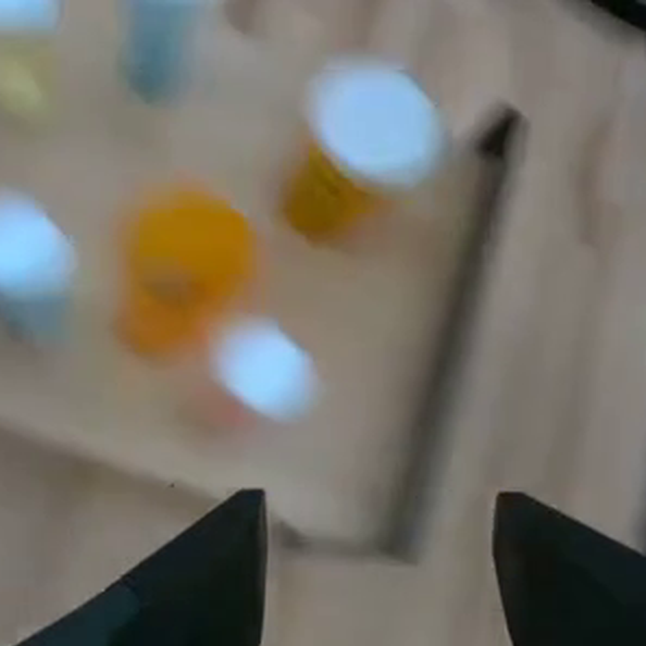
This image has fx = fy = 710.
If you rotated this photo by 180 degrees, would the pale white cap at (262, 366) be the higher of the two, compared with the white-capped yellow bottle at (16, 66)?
yes
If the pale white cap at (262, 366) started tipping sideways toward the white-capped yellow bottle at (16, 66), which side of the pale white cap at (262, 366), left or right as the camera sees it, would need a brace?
left
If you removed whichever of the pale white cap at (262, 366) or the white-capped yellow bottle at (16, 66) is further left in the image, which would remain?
the pale white cap
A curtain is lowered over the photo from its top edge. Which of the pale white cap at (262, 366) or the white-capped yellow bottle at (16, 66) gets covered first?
the white-capped yellow bottle
